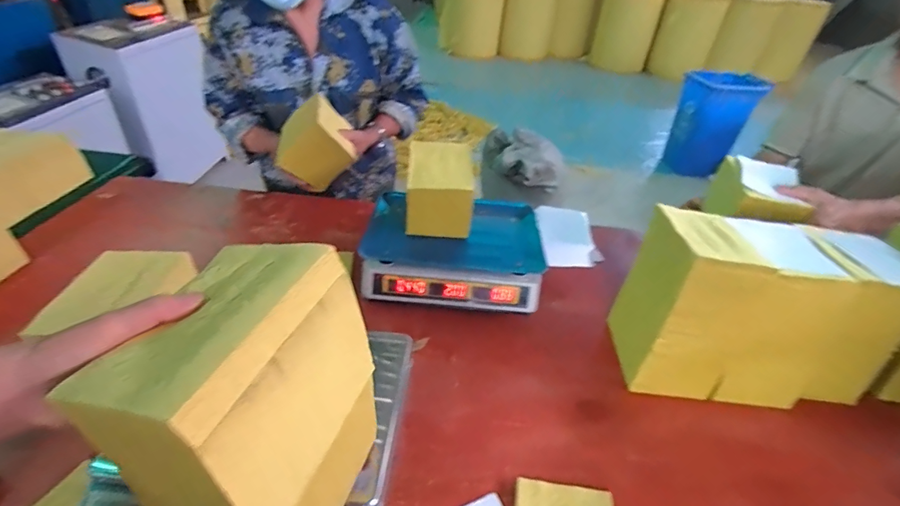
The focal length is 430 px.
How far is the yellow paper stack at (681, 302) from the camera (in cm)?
66.9
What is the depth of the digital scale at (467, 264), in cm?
83.9
